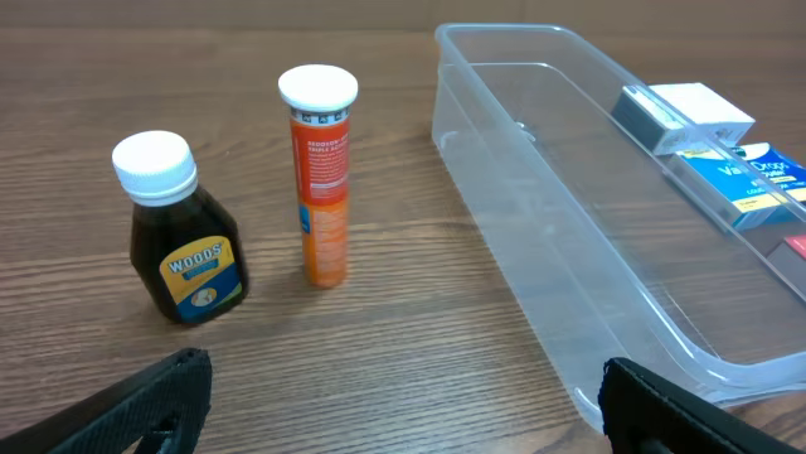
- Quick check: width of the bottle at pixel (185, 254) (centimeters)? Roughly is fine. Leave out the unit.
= 4
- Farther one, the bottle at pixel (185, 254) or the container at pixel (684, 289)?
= container
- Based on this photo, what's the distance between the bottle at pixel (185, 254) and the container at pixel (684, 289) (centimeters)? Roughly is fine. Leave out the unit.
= 32
